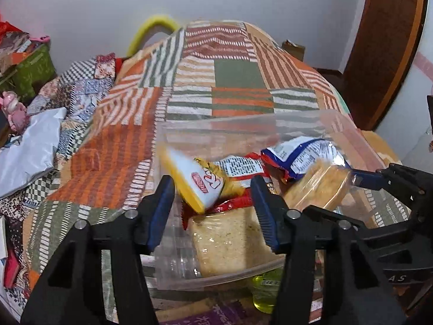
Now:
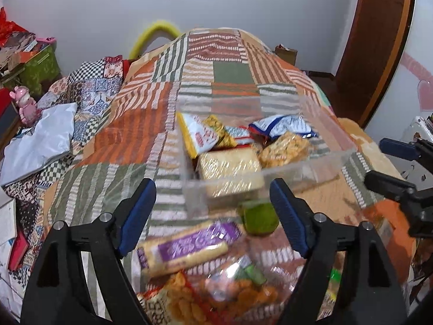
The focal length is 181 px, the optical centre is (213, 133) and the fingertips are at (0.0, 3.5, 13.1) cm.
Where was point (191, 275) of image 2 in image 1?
out of view
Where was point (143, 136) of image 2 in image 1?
[123, 162]
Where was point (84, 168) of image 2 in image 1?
[55, 205]
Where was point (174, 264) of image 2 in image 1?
out of view
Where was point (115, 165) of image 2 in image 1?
[87, 207]
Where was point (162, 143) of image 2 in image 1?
[144, 178]
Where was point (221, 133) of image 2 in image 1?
[225, 176]
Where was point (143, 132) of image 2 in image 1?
[124, 155]
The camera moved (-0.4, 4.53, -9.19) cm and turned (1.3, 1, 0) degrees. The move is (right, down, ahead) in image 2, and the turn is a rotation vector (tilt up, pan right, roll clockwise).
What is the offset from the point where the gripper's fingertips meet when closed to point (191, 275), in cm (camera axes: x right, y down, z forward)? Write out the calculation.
Match in image 1: out of view, so can't triangulate
Estimated depth ≈ 15.5 cm
Right of the camera ≈ -2.4 cm
Down from the camera ≈ 15.9 cm
Offset = (right, down, depth) - fingertips = (-2.4, 15.9, 15.5) - (0.0, 3.5, 13.1) = (-2.4, 12.4, 2.4) cm
Is that point where the fingertips would close? no
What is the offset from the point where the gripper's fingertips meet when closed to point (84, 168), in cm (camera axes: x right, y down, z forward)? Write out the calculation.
Match in image 1: (55, 205)
Lens distortion: too large to triangulate
Estimated depth ≈ 25.4 cm
Right of the camera ≈ -22.6 cm
Down from the camera ≈ 6.2 cm
Offset = (right, down, depth) - fingertips = (-22.6, 6.2, 25.4) - (0.0, 3.5, 13.1) = (-22.6, 2.7, 12.3) cm
Is that point where the fingertips would close? no
